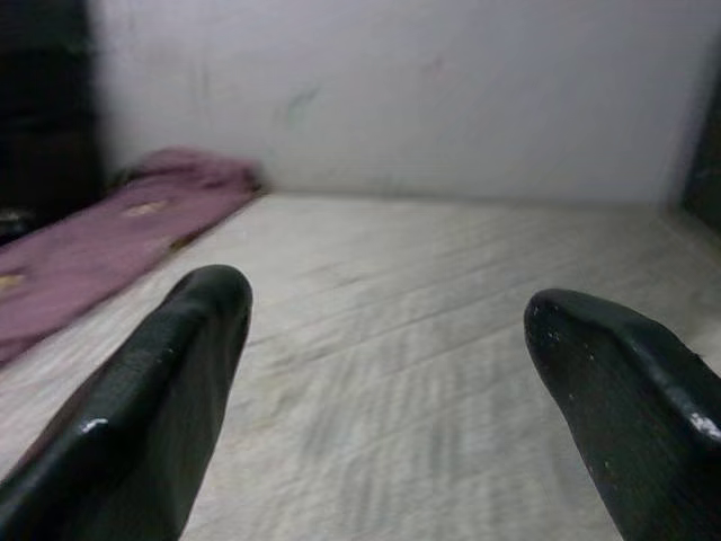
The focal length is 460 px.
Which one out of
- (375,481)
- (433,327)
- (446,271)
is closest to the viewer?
(375,481)

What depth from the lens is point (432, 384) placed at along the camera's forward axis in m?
0.673

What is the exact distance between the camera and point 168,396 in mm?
63

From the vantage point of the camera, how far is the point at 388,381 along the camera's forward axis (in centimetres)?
68.2

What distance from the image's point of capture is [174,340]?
0.069m

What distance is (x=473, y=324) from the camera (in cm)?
81.4

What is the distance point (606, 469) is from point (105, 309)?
0.974 m

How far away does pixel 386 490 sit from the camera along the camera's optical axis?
516 millimetres

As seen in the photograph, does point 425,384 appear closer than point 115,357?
No

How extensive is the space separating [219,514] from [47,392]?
37.3 centimetres

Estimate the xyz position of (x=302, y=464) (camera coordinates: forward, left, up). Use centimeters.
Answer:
(55.0, 7.1, -23.3)

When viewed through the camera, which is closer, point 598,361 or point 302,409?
point 598,361

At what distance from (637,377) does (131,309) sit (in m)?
0.953

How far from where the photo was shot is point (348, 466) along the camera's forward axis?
0.548 m

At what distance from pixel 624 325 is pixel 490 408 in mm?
598

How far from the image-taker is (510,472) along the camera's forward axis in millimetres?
535

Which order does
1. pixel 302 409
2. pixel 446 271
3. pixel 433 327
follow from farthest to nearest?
1. pixel 446 271
2. pixel 433 327
3. pixel 302 409

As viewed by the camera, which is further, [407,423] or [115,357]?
[407,423]

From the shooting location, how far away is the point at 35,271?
3.280ft

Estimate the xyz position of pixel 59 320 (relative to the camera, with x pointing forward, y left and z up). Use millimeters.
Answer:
(828, 548, -90)

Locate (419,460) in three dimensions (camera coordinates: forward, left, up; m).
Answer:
(0.553, -0.070, -0.229)

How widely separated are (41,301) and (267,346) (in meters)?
0.480

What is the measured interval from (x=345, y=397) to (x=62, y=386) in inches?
17.00
